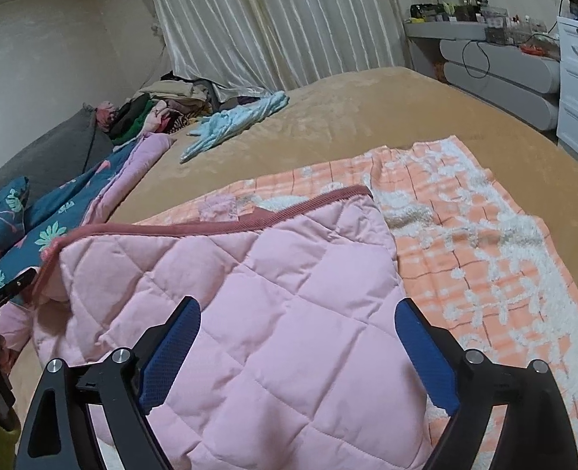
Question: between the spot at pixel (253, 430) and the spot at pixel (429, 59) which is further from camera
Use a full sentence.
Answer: From the camera's viewpoint, the farther of the spot at pixel (253, 430) and the spot at pixel (429, 59) is the spot at pixel (429, 59).

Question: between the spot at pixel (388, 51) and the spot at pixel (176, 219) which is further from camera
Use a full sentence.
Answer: From the camera's viewpoint, the farther of the spot at pixel (388, 51) and the spot at pixel (176, 219) is the spot at pixel (388, 51).

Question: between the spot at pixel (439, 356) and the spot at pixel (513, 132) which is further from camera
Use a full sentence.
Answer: From the camera's viewpoint, the farther of the spot at pixel (439, 356) and the spot at pixel (513, 132) is the spot at pixel (513, 132).

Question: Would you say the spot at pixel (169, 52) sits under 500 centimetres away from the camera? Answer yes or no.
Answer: Yes

